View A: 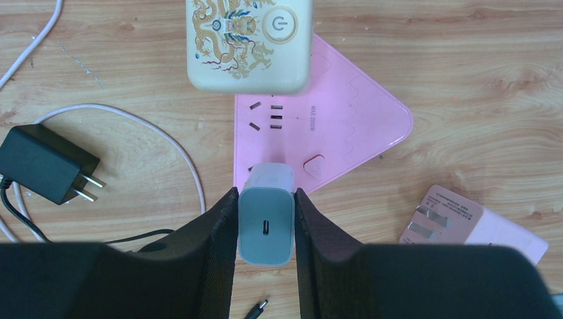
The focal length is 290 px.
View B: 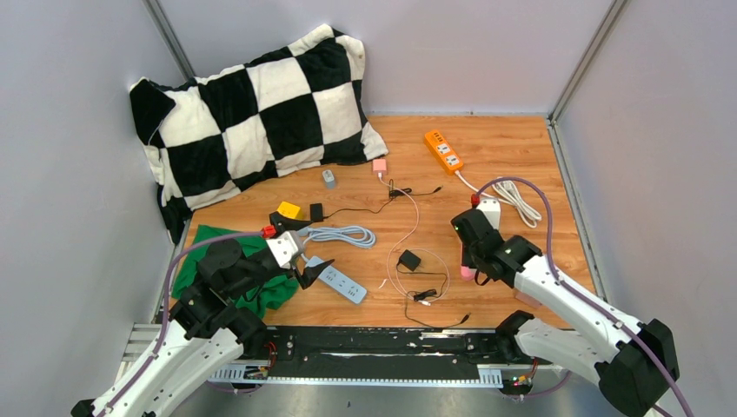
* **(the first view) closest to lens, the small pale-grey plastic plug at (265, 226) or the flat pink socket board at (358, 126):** small pale-grey plastic plug
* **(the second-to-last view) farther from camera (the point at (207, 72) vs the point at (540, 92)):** point at (540, 92)
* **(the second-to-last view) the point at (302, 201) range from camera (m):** 0.124
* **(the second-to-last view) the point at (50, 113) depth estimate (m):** 0.206
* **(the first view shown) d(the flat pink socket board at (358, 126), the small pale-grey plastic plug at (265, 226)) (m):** 0.096
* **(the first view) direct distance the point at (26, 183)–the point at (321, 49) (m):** 0.214
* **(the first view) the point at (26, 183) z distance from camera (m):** 0.190
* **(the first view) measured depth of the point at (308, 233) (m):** 0.090
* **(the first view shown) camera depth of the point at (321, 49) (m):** 0.179
